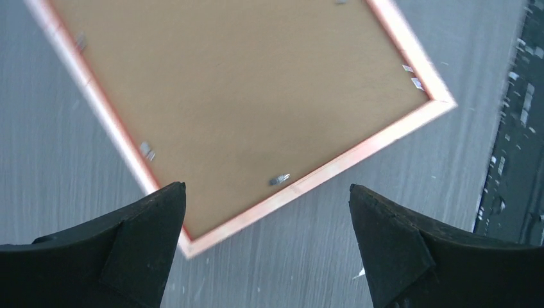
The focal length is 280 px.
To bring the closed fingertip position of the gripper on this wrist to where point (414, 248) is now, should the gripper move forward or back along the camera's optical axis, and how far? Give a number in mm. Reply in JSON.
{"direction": "back", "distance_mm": 66}

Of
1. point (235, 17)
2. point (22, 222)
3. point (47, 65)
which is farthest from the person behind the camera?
point (22, 222)

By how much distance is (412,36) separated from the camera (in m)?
0.262

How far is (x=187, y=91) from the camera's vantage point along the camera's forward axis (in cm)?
33.0

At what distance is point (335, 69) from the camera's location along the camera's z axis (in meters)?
0.295

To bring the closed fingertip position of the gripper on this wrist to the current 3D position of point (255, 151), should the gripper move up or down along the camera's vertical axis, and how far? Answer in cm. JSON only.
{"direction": "up", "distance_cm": 2.2}

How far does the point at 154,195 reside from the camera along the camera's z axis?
0.121m

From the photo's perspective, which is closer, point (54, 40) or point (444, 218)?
point (444, 218)

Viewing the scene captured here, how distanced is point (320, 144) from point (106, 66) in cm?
28.3

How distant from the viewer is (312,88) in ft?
0.989

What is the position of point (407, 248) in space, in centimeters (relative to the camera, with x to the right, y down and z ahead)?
(4.3, 2.9, 8.7)

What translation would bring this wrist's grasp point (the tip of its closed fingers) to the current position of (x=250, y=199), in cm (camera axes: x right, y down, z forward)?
(-2.3, 3.4, 17.7)

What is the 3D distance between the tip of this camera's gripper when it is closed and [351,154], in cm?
16.4

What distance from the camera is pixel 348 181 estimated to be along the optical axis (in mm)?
306

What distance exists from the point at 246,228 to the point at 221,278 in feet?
0.249

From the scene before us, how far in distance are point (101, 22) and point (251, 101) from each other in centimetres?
21.7

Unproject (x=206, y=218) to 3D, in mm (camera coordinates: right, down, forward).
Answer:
(-80, 77, 340)

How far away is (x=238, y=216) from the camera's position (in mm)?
325

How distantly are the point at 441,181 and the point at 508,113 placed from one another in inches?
3.51

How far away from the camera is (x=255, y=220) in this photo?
317mm

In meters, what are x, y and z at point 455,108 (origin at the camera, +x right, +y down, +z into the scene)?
(0.185, -0.047, 0.277)

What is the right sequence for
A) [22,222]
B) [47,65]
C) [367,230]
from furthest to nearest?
1. [22,222]
2. [47,65]
3. [367,230]

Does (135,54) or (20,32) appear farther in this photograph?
(20,32)

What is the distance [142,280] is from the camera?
10.0cm

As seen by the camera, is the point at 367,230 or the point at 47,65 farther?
the point at 47,65

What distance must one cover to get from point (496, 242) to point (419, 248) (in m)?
0.019

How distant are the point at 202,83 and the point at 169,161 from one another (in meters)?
0.104
